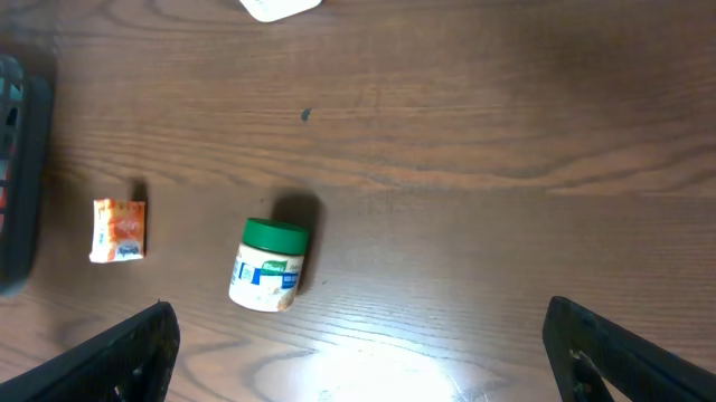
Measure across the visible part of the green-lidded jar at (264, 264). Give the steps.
Real size: about 6.3 cm
Opposite edges: (236, 258), (299, 273)
Apparent size = sqrt((299 - 236)^2 + (273 - 258)^2) = 65 px
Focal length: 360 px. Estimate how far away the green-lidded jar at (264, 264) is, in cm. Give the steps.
Depth = focal length * real size / apparent size = 360 * 6.3 / 65 = 34.9 cm
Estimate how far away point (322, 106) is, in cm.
41.3
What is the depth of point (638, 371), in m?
0.064
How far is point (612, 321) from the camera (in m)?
0.321
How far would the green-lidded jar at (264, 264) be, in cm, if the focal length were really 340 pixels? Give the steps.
Depth = focal length * real size / apparent size = 340 * 6.3 / 65 = 33.0 cm
